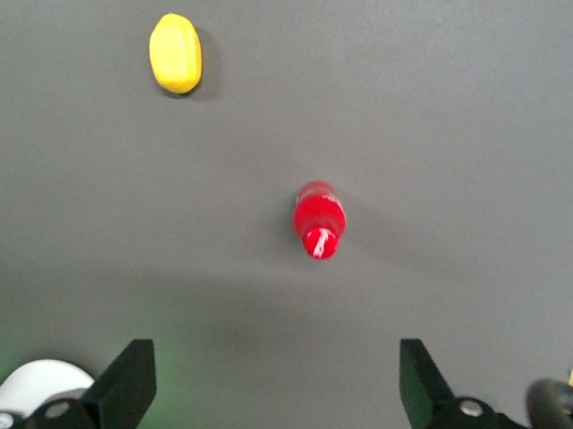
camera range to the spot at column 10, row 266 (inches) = 21.2
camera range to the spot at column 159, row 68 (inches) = 17.4
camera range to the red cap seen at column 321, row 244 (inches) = 12.7
